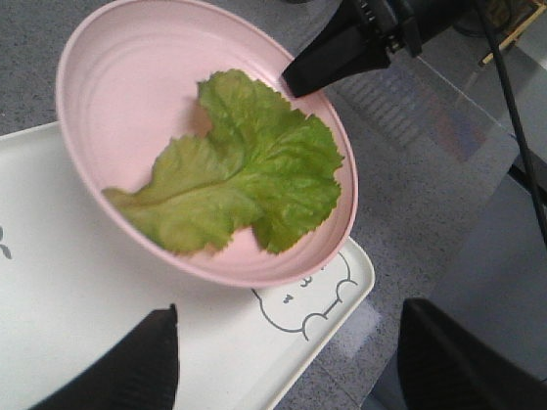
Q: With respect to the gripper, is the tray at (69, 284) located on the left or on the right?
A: left
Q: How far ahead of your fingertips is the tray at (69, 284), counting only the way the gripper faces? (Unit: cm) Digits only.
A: 16.9
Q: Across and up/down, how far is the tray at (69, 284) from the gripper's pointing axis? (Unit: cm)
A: left 13.2 and down 8.1
